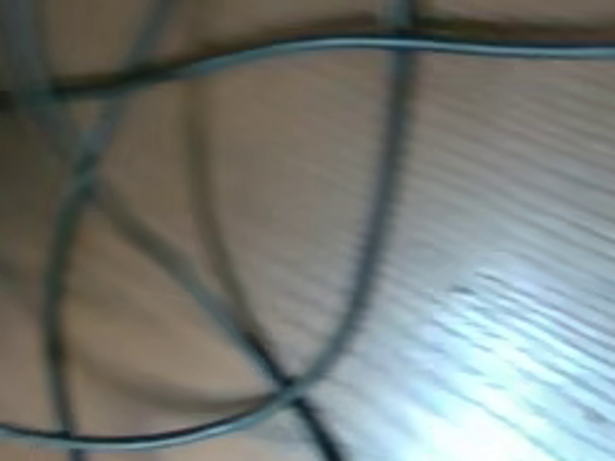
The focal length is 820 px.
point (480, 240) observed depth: 214 mm
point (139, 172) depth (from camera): 274 mm
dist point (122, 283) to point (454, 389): 122 mm
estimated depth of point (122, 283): 286 mm
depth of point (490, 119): 208 mm
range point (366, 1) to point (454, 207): 61 mm
